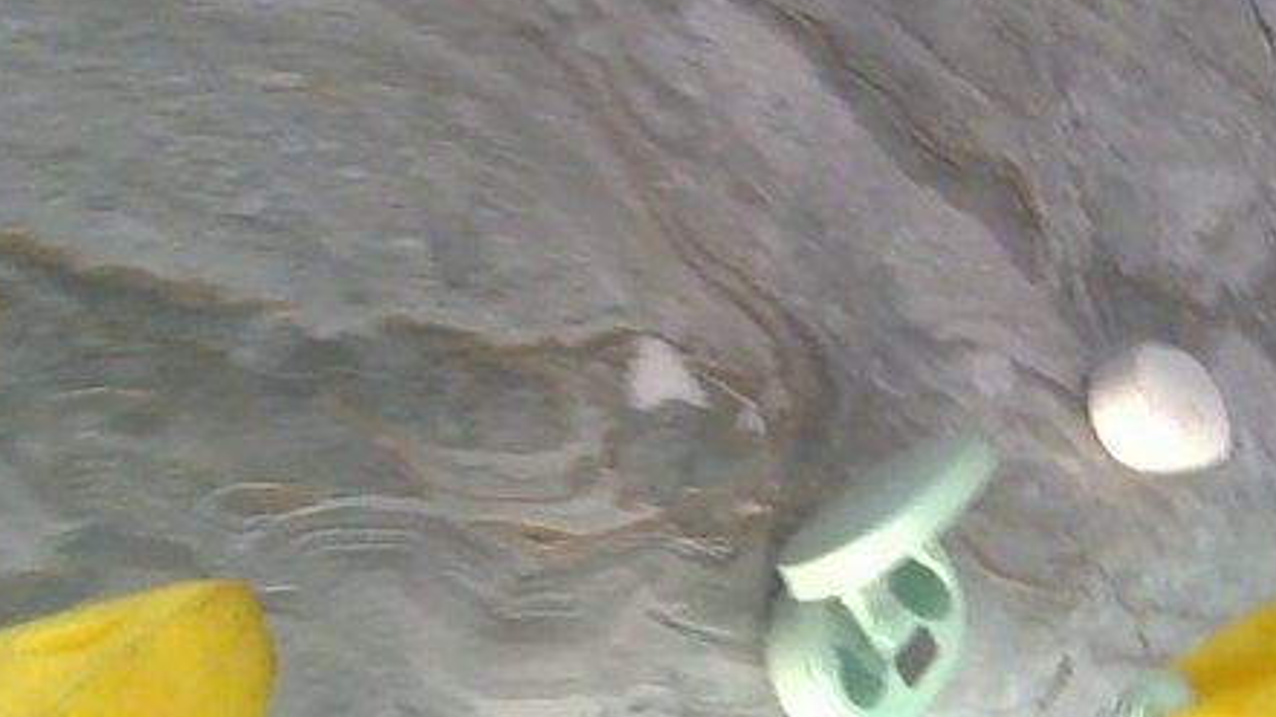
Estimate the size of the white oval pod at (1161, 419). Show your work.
Real span: about 4.8 cm
Edges: (1126, 349), (1189, 473)
Span in pixels = sqrt((1189 - 1126)^2 + (473 - 349)^2) = 139 px
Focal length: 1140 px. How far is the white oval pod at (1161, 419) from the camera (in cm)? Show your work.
Distance = focal length * real span / span in pixels = 1140 * 4.8 / 139 = 39.4 cm
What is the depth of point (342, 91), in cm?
23.8
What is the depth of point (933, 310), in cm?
35.4
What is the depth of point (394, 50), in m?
0.252
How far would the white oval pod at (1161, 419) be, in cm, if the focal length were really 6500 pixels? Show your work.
Distance = focal length * real span / span in pixels = 6500 * 4.8 / 139 = 224.5 cm
